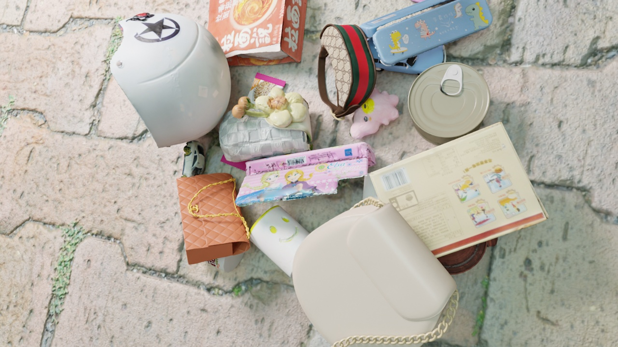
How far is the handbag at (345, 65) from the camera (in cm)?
79.7
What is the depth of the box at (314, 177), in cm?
76.6
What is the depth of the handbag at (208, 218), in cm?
80.3
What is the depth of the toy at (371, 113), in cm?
79.9
